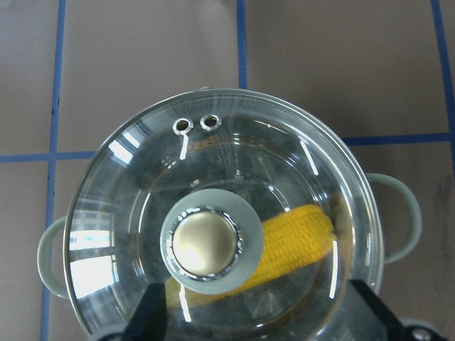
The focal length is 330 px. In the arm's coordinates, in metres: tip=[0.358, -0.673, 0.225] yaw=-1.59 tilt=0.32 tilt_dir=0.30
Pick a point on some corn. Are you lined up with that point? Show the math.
Corn: at (299, 236)
Where the gripper would land: (259, 268)
Offset right in the image: about 0.035 m
Offset up in the image: about 0.027 m
Image right, in the arm's axes = (cos(yaw), sin(yaw)) = (cos(-1.59), sin(-1.59)) = (-0.019, -1.000)
Image up, in the arm's axes = (-sin(yaw), cos(yaw)) = (1.000, -0.019)
Move = offset right * image right + offset up * image up = 0.035 * (-0.019, -1.000) + 0.027 * (1.000, -0.019) = (0.026, -0.036) m
Target = tip + move = (0.358, -0.673) + (0.026, -0.036) = (0.384, -0.709) m
Length of the move = sqrt(0.026^2 + (-0.036)^2) = 0.044 m
Lined up (within 0.02 m)? 0.044 >= 0.02, so no
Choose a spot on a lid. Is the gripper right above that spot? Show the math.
Lid: at (223, 197)
Where the gripper would land: (259, 268)
Offset right in the image: about -0.020 m
Offset up in the image: about 0.052 m
Image right, in the arm's axes = (cos(yaw), sin(yaw)) = (cos(-1.59), sin(-1.59)) = (-0.019, -1.000)
Image up, in the arm's axes = (-sin(yaw), cos(yaw)) = (1.000, -0.019)
Move = offset right * image right + offset up * image up = -0.020 * (-0.019, -1.000) + 0.052 * (1.000, -0.019) = (0.052, 0.019) m
Target = tip + move = (0.358, -0.673) + (0.052, 0.019) = (0.410, -0.654) m
Length of the move = sqrt(0.052^2 + 0.019^2) = 0.055 m
Lined up (within 0.02 m)? 0.055 >= 0.02, so no
